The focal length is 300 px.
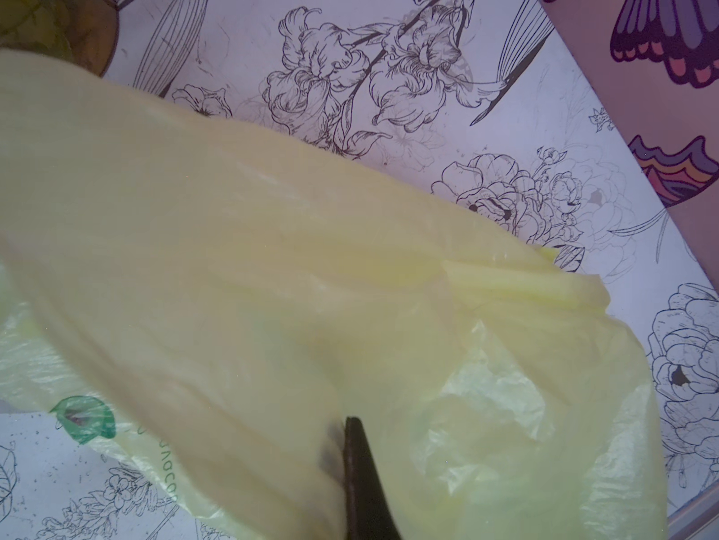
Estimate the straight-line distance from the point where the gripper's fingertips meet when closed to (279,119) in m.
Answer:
0.230

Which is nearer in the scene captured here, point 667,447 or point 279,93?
point 279,93

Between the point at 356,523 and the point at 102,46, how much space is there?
0.338 metres

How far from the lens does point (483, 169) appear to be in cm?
25.8

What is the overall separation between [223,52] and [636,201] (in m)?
0.365

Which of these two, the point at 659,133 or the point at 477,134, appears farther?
the point at 659,133

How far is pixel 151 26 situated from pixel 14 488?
0.357 metres

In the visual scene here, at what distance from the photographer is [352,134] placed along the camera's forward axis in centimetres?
24.9

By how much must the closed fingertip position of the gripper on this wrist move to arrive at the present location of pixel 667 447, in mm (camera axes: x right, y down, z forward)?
(258, 88, 171)

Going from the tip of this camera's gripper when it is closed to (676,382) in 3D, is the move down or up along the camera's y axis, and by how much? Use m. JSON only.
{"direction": "down", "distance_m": 0.038}

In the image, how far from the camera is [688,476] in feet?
0.880

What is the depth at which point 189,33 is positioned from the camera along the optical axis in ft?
0.784

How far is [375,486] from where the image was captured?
2.72 inches

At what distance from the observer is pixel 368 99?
0.251m

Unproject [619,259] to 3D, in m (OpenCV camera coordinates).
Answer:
(0.217, -0.009, 0.266)

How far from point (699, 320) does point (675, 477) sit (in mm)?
122

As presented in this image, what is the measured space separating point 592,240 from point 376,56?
0.231m

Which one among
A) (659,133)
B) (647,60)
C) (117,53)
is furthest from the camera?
(659,133)

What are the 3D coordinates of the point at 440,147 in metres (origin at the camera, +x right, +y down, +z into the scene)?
(0.066, -0.095, 0.255)

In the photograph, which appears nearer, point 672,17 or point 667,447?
point 672,17

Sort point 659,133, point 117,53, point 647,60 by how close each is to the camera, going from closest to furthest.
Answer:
point 117,53 → point 647,60 → point 659,133

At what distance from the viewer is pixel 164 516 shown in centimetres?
23.2

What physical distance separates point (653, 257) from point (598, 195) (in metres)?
0.067

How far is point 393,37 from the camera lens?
25.3cm

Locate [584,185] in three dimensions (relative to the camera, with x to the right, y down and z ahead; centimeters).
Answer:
(18.8, -6.6, 26.4)

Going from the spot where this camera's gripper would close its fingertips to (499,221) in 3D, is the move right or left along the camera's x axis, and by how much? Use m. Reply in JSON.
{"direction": "right", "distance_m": 0.121}

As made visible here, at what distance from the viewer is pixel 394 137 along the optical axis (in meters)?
0.252
